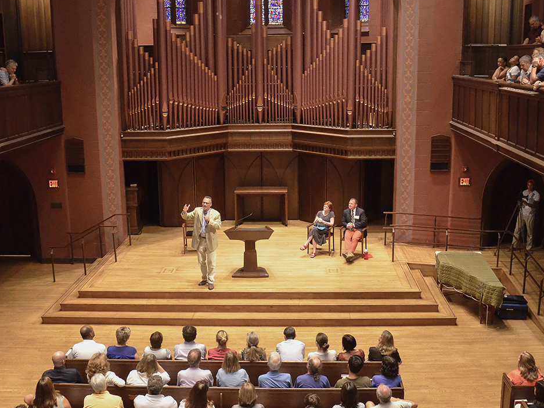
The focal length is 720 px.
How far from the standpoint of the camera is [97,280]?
13.4m

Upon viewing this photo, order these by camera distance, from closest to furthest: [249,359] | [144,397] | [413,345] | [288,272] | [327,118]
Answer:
[144,397] → [249,359] → [413,345] → [288,272] → [327,118]

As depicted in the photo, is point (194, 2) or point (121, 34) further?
point (194, 2)

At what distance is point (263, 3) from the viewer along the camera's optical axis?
18818mm

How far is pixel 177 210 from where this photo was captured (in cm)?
1730

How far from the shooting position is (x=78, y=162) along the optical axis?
50.9 ft

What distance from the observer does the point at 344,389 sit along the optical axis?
7096 millimetres

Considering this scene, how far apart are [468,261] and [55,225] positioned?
29.0 ft

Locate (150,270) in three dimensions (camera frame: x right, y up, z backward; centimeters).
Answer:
(-236, -129, -1391)

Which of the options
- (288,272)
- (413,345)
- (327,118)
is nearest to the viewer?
(413,345)

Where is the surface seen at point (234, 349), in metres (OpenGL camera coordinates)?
(-0.59, -2.28, -11.16)

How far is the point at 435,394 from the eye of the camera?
31.8 ft

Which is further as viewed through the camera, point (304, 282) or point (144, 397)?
point (304, 282)

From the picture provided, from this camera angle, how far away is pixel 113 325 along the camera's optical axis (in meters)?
12.4

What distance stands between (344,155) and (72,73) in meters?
6.09

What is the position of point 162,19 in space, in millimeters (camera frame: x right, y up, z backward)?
(-2347, 3969, -15463)

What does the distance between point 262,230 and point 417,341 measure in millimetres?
3380

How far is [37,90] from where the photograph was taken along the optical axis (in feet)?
46.2

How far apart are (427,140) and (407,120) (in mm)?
596

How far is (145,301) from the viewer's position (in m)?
12.7

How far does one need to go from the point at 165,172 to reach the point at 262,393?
9.98 m

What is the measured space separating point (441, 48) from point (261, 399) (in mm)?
9467
